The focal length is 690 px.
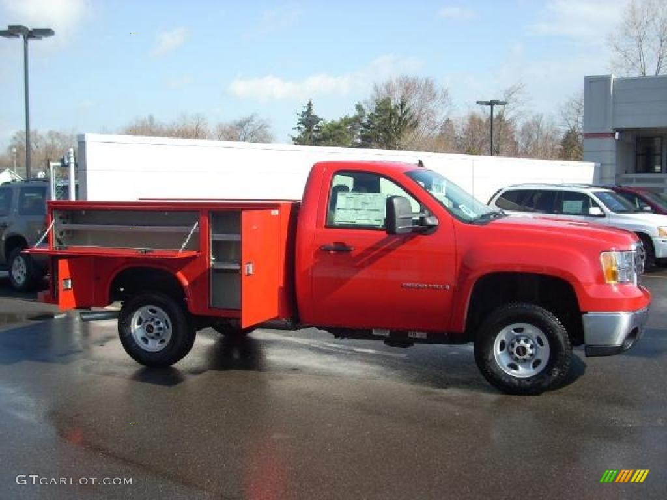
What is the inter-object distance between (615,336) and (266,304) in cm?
305

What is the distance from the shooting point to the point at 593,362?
23.4 feet

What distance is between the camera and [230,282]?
6.58 m

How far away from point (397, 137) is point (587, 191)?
3660 cm

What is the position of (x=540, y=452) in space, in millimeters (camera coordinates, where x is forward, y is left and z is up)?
(4746, -1418, -1387)

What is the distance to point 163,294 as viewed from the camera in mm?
7066

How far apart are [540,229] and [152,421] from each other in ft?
11.8

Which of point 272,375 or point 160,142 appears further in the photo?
point 160,142

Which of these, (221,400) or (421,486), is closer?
(421,486)

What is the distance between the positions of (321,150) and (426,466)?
40.4 ft

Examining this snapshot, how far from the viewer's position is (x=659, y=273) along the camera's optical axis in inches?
553

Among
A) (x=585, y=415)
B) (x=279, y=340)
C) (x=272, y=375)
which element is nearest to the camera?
(x=585, y=415)

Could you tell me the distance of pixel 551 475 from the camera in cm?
437

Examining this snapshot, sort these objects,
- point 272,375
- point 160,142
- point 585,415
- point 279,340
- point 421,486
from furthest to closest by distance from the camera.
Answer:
point 160,142 > point 279,340 > point 272,375 > point 585,415 > point 421,486

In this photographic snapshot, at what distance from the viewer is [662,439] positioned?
4.96 metres

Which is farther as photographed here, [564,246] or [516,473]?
[564,246]

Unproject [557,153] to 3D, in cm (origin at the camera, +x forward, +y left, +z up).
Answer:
(5809, -1872, 804)

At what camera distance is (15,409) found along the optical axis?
5797mm

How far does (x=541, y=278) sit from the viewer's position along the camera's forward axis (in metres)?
6.06

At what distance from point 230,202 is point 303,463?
301 cm

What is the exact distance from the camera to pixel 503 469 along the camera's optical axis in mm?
4477

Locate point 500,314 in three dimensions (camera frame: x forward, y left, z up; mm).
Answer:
(5977, -1438, -558)

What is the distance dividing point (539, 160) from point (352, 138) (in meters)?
36.2
